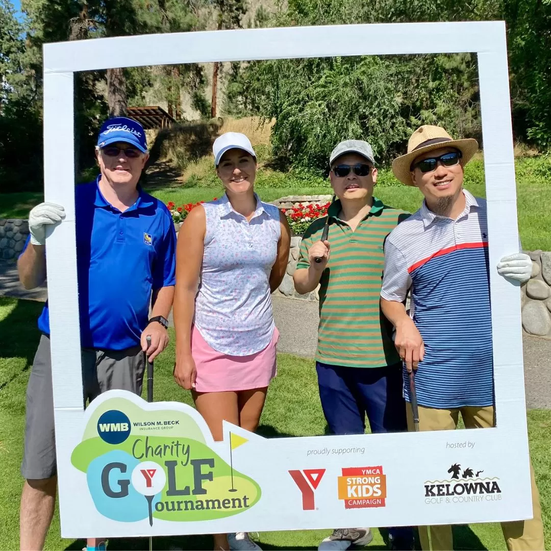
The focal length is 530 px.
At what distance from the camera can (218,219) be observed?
6.83 ft

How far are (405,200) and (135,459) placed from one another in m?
4.23

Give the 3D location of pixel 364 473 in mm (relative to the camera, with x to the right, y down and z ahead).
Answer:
(322, 719, 1934)

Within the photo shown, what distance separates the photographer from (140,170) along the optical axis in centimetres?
218

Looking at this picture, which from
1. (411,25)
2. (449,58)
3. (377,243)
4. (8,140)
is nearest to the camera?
(411,25)

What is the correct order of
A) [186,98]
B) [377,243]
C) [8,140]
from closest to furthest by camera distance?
[377,243] < [186,98] < [8,140]

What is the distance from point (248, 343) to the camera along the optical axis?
2.13 metres

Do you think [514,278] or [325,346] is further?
[325,346]

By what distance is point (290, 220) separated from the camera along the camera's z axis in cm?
682

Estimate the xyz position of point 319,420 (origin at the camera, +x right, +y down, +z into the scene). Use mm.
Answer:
(310, 1028, 3781)

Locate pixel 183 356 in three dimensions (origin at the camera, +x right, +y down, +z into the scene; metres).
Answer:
(-0.36, 0.32, 2.10)

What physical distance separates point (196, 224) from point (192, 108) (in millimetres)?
9863

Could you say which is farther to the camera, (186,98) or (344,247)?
(186,98)

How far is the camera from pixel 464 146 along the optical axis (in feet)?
6.66

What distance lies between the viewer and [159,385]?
3670 millimetres

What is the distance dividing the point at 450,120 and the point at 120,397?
5.20 meters

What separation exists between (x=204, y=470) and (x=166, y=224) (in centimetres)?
99

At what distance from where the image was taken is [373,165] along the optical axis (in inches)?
88.7

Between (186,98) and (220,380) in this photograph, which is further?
(186,98)

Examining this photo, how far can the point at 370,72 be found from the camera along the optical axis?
4.37m

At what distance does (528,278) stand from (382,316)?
0.58 metres

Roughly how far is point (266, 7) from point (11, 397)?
16.6m

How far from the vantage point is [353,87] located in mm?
4309
